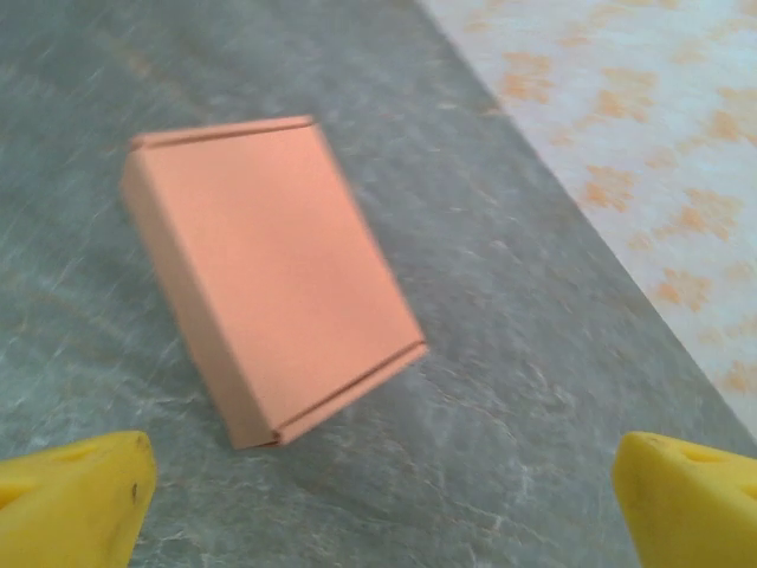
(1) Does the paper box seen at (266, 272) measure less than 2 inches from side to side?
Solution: no
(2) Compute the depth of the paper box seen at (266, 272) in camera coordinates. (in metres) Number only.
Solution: 0.222
